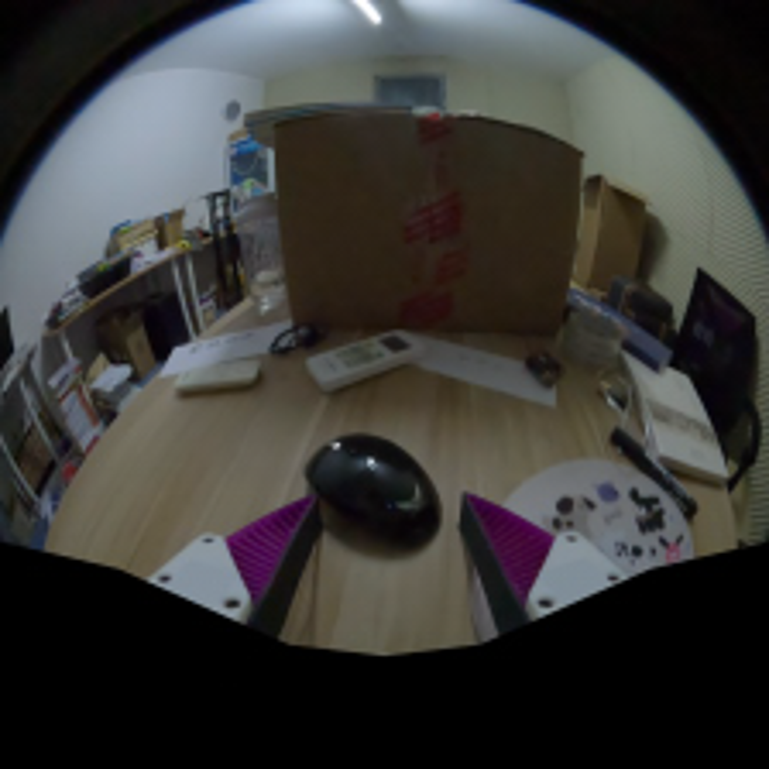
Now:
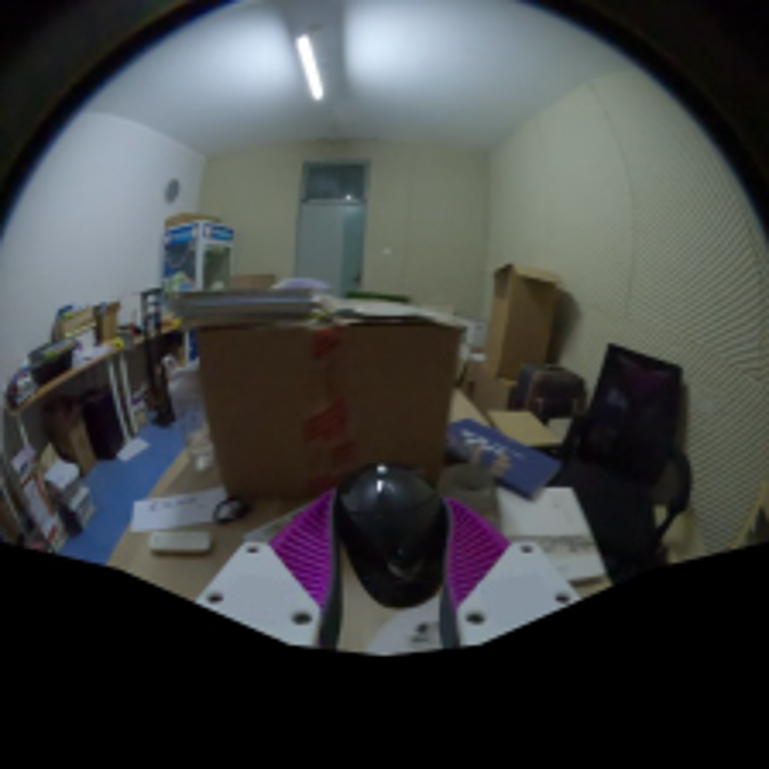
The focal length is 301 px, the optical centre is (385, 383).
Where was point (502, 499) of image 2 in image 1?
[630, 363]
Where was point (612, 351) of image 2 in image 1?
[701, 278]
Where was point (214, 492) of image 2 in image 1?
[277, 326]
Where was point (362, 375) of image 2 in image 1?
[479, 169]
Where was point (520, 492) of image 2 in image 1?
[646, 361]
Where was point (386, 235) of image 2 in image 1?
hidden
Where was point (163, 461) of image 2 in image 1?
hidden
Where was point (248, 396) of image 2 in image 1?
[336, 185]
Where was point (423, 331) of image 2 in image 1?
[544, 140]
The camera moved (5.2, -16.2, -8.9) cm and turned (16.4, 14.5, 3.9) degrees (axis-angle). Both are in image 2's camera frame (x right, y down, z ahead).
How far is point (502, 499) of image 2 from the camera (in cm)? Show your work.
In image 1: (630, 363)
Lens distortion: too large to triangulate
Depth ≈ 50.2 cm
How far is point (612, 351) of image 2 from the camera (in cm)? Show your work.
In image 1: (701, 278)
Lens distortion: too large to triangulate
Depth ≈ 107.6 cm
